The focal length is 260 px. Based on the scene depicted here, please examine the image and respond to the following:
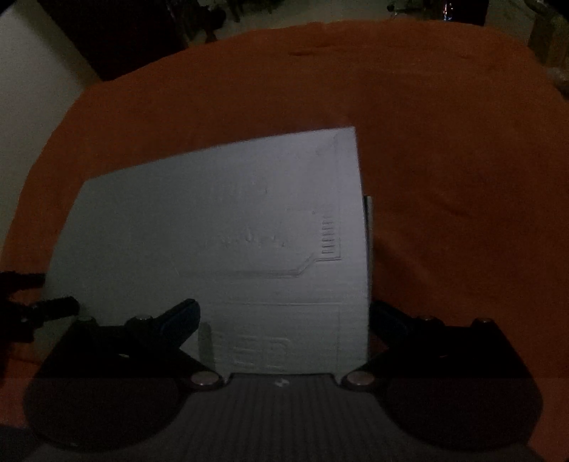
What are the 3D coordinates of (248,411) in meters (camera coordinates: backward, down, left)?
(-0.045, 0.035, 0.008)

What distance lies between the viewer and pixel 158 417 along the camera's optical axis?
0.039 metres

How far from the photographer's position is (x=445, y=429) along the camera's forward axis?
34 millimetres

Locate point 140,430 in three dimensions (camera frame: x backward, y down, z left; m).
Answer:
(-0.034, 0.036, 0.028)

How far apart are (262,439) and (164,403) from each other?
0.023 metres

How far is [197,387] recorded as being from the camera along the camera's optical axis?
0.172 ft

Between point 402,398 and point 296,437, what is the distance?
0.081ft

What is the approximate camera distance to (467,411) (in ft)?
0.122

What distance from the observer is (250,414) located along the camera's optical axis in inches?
1.74

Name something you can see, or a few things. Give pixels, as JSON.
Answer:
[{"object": "thin strip", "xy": [368, 227]}, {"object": "orange cloth", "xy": [462, 177]}]

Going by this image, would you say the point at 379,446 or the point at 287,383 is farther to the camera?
the point at 287,383

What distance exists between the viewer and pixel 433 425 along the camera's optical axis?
0.036 m

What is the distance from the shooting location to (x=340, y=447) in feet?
0.116

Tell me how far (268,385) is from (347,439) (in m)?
0.023

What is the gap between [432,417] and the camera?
0.038 m
